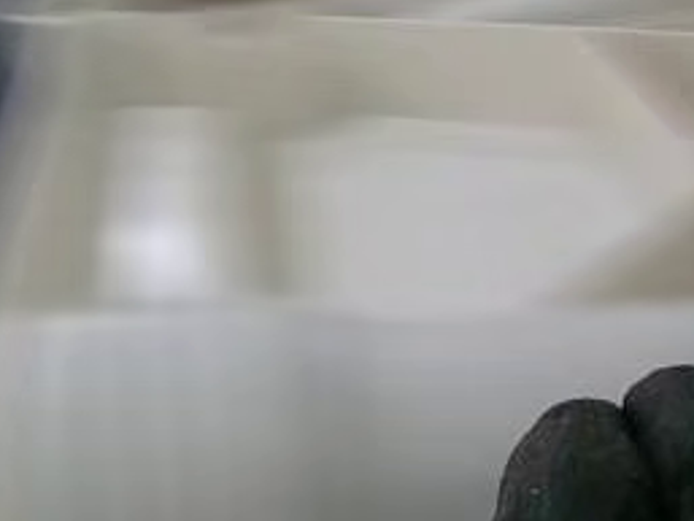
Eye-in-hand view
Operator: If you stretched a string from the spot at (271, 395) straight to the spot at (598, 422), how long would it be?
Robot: Approximately 4.4 centimeters.
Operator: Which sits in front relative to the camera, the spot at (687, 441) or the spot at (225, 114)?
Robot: The spot at (687, 441).
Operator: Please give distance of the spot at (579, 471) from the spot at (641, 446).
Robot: Approximately 1.0 centimeters.
